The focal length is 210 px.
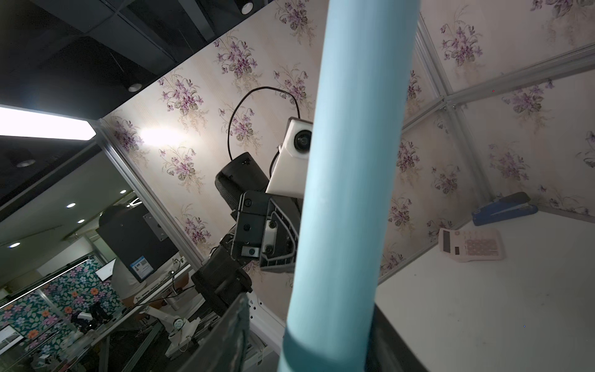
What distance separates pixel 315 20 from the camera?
0.68 m

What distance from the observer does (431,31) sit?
674 mm

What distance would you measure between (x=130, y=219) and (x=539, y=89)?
127.4 centimetres

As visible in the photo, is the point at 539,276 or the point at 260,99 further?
the point at 260,99

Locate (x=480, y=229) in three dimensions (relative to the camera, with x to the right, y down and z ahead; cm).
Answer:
(57.2, 13.3, 66.1)

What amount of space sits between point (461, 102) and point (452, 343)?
659 millimetres

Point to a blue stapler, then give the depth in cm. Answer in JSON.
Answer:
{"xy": [502, 210], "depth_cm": 65.8}

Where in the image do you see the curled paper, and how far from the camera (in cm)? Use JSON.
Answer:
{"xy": [354, 161], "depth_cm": 6.4}

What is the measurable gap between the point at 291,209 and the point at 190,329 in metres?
1.38

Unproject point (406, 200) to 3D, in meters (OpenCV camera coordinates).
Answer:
(0.411, 0.056, 0.803)

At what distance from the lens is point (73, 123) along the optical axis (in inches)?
20.81

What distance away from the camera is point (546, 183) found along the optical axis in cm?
60.6

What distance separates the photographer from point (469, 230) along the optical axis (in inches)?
27.49

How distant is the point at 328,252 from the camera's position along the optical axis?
0.219 feet

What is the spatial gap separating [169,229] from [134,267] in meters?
0.21

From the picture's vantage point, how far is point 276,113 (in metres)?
0.71

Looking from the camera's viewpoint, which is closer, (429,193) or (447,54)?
(447,54)

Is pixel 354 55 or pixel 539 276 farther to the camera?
pixel 539 276

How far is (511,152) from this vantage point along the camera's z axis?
2.143 ft

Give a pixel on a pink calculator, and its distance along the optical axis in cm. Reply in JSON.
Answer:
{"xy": [470, 245], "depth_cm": 63.2}
